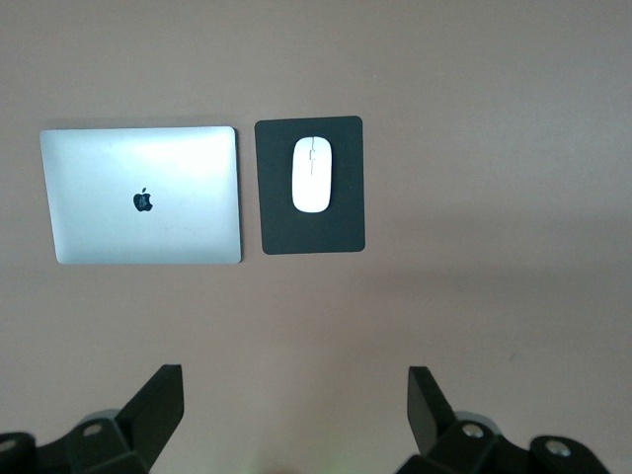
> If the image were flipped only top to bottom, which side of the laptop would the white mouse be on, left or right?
Right
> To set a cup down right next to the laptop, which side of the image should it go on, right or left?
Left
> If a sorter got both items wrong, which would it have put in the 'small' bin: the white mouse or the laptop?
The laptop
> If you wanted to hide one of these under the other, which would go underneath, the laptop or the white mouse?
The white mouse
